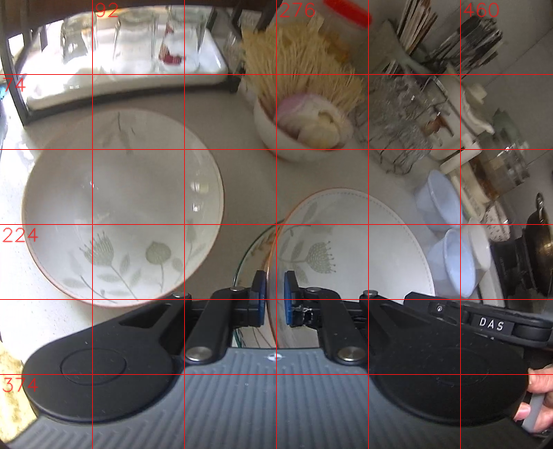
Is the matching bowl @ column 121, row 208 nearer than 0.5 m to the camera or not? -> Yes
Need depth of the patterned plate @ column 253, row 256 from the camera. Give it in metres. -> ~0.220 m
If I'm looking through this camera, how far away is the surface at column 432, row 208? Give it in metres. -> ~0.385 m
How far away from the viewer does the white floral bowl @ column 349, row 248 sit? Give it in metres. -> ~0.222 m
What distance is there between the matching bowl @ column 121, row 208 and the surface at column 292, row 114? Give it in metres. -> ~0.180 m
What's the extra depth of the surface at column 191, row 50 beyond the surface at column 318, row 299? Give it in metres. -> ~0.181 m
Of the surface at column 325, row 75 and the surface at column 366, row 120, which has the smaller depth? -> The surface at column 325, row 75
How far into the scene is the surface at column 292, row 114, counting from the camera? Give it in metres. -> ~0.230 m
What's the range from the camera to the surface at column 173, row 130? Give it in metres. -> ~0.229 m
